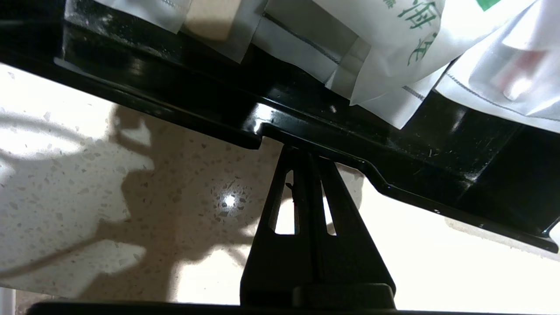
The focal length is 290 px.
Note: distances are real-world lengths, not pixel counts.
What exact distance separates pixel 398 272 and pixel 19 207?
0.232 meters

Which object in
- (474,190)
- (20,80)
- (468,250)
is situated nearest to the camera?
(20,80)

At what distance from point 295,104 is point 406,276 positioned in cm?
15.3

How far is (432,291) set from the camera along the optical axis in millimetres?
211

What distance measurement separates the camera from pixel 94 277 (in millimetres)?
176

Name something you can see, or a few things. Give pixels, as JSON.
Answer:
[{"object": "box", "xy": [306, 127]}]

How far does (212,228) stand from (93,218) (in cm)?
6.5

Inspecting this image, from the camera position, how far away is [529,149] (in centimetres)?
13.1

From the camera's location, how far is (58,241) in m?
0.161

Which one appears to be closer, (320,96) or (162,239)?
(320,96)

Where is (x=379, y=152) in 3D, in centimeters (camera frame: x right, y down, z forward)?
(4.8, -0.5, 13.6)

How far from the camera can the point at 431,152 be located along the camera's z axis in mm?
145

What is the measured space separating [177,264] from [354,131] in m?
0.133

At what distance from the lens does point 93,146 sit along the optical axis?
138 millimetres

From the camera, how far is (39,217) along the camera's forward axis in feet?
0.503

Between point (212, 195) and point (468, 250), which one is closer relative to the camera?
point (212, 195)

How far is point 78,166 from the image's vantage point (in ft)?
0.466

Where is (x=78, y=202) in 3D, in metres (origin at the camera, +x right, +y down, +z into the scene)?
(-0.107, 0.021, 0.151)
